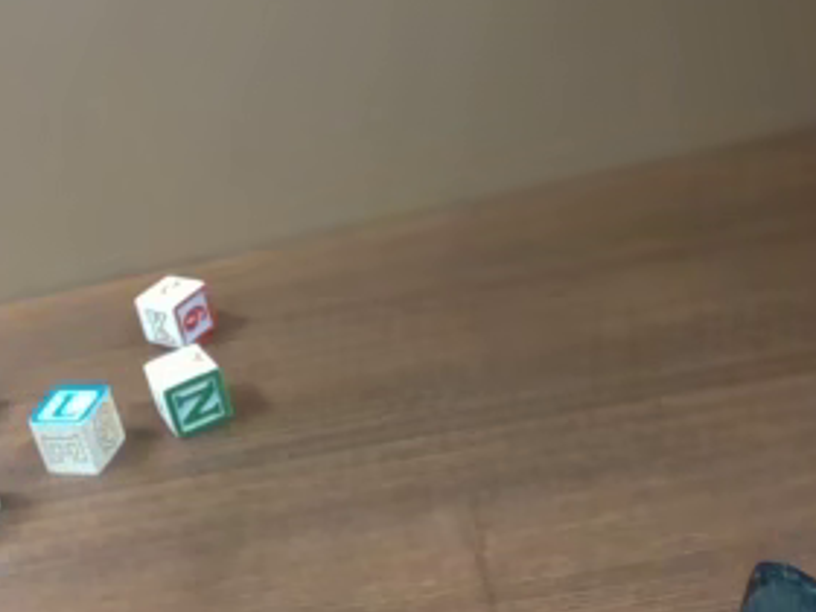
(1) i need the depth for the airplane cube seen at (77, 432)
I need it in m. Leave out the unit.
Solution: 0.436
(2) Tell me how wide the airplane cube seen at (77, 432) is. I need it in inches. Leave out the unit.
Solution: 1.6
